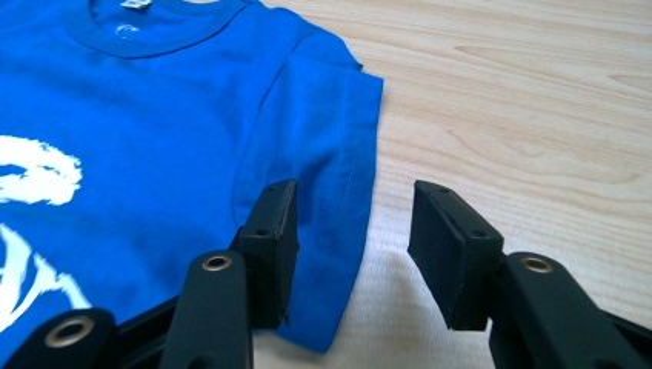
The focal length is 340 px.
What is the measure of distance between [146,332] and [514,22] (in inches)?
8.92

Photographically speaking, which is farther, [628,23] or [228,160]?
[628,23]

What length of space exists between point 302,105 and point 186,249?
7.6 cm

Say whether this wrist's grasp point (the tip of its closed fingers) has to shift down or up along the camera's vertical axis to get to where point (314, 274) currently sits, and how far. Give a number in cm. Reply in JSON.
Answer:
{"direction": "down", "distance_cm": 2.5}

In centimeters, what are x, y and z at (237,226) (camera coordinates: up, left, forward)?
(-1.6, 3.3, 12.7)

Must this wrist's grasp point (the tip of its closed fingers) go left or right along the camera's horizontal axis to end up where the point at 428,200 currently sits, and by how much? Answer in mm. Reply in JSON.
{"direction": "right", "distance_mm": 18}

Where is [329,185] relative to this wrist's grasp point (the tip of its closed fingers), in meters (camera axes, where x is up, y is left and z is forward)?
(0.006, 0.007, 0.019)

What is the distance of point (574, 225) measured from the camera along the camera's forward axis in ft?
0.406

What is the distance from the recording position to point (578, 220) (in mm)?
125

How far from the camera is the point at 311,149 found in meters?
0.135

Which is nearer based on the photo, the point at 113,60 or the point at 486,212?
the point at 486,212

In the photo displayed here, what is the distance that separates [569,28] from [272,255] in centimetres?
21.3

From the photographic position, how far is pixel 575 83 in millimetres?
162

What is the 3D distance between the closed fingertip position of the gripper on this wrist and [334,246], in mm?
19

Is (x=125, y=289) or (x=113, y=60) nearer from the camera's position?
(x=125, y=289)

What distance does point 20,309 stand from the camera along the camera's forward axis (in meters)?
0.116

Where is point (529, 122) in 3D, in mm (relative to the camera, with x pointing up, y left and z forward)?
(28, -93, 151)

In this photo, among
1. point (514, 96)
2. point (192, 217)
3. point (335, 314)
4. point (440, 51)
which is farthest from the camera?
point (440, 51)

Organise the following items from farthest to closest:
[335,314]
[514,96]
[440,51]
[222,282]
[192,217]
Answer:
[440,51]
[514,96]
[192,217]
[335,314]
[222,282]

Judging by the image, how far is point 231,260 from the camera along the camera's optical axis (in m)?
0.068

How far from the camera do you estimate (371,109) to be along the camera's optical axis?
154 mm

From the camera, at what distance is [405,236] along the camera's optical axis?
0.410ft

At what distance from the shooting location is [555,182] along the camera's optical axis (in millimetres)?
134

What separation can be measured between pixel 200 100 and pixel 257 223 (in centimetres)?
11.3

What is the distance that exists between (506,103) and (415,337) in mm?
116

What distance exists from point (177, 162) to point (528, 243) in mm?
145

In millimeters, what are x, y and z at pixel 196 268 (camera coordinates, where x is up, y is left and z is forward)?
(-16, 25, 65)
